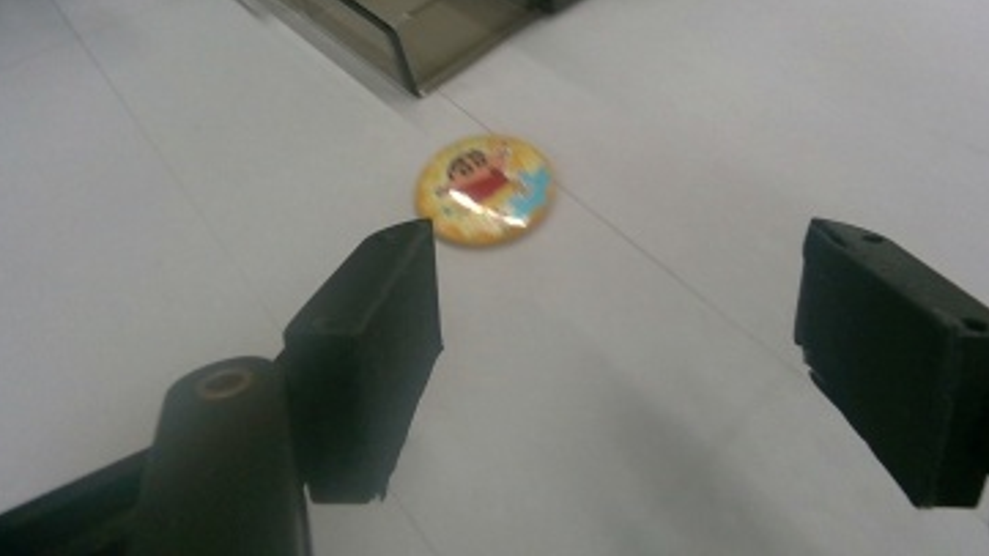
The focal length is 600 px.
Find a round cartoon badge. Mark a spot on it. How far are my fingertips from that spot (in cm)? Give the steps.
Where the fingertips would meet: pixel (613, 261), depth ≈ 11.2 cm
Round cartoon badge: pixel (483, 182), depth ≈ 18.8 cm
Ahead = object depth − fingertip depth = 18.8 − 11.2 = 7.6 cm
Right of the fingertips ≈ -3.5 cm
Down from the fingertips ≈ -2.1 cm
Distance = √(ahead² + right² + down²) = √(7.6² + (-3.5)² + (-2.1)²) = 8.6 cm
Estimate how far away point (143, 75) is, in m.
0.241
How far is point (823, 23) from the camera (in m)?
0.242
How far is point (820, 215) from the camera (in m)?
0.183
